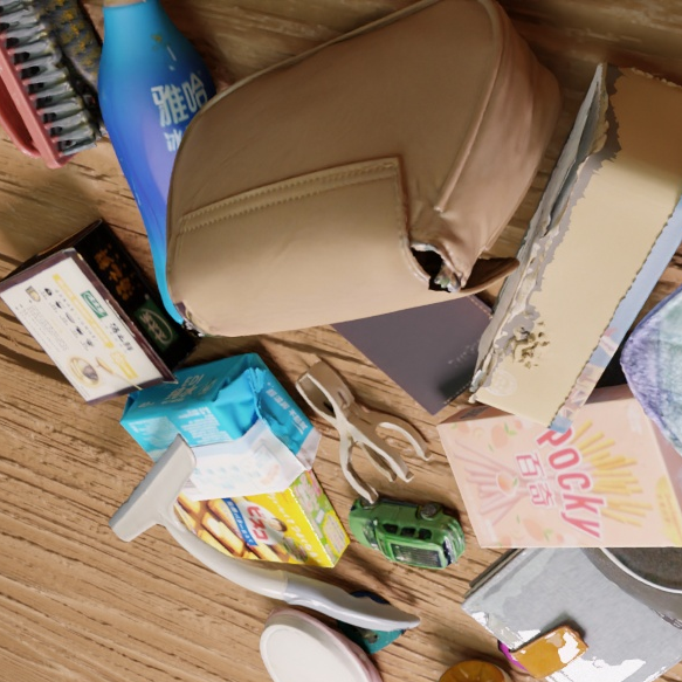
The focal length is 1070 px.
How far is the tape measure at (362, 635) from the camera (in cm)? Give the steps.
Edges: (350, 593), (400, 636)
Real size ≈ 5.5 cm
Apparent size = √((400 - 350)² + (636 - 593)²) = 66 px
Depth = focal length · real size / apparent size = 1070 · 5.5 / 66 = 89.2 cm
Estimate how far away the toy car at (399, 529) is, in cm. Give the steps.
Edges: (348, 526), (465, 538)
Real size ≈ 8.5 cm
Apparent size = √((465 - 348)² + (538 - 526)²) = 118 px
Depth = focal length · real size / apparent size = 1070 · 8.5 / 118 = 77.1 cm
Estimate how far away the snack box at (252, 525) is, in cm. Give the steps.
Edges: (187, 526), (330, 501)
Real size ≈ 11.5 cm
Apparent size = √((330 - 187)² + (526 - 501)²) = 145 px
Depth = focal length · real size / apparent size = 1070 · 11.5 / 145 = 84.9 cm
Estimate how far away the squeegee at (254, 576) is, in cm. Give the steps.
Edges: (169, 445), (413, 628)
Real size ≈ 23.1 cm
Apparent size = √((413 - 169)² + (628 - 445)²) = 305 px
Depth = focal length · real size / apparent size = 1070 · 23.1 / 305 = 81.0 cm
